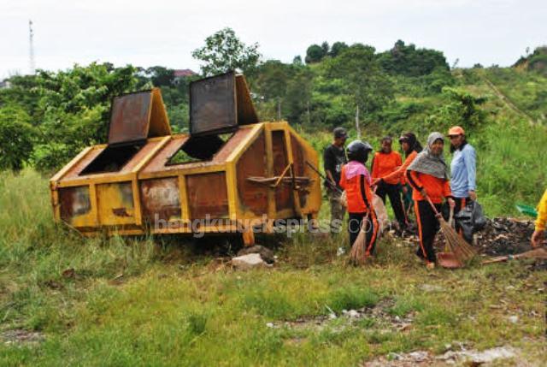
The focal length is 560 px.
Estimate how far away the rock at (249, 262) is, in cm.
630.1
